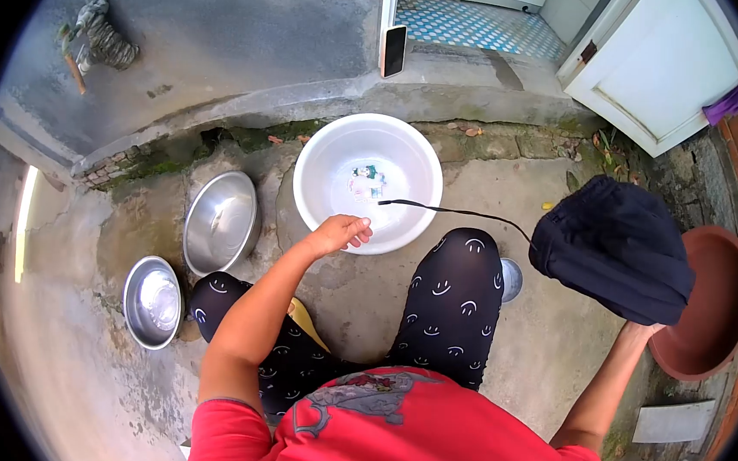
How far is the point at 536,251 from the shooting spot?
344mm

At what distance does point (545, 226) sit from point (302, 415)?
41.8 centimetres

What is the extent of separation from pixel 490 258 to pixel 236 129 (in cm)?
91.8

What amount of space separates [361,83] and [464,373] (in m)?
0.816

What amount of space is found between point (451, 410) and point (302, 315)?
22.75 inches

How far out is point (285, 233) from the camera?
842 millimetres

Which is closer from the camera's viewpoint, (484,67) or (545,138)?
(484,67)

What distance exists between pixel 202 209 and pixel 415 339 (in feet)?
2.986

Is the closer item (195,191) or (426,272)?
(426,272)

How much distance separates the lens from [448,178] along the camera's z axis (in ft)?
2.831

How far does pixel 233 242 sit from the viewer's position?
920mm

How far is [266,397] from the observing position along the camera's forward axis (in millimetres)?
383

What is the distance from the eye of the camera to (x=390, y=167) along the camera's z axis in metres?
0.852

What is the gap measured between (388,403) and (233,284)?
310 millimetres

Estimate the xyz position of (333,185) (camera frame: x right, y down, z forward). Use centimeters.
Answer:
(-11.4, -14.1, 83.8)

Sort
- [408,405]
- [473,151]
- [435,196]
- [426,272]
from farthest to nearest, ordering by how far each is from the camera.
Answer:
[473,151] → [435,196] → [426,272] → [408,405]

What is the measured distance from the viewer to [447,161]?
2.877ft

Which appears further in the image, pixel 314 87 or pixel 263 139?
pixel 263 139

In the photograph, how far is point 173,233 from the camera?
2.998ft

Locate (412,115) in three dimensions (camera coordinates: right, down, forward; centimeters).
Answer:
(15.1, -40.3, 86.8)

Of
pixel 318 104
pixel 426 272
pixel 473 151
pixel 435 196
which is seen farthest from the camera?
pixel 473 151

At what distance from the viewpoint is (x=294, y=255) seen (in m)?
0.401

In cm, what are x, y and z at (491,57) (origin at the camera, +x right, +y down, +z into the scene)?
(44.8, -64.6, 75.8)
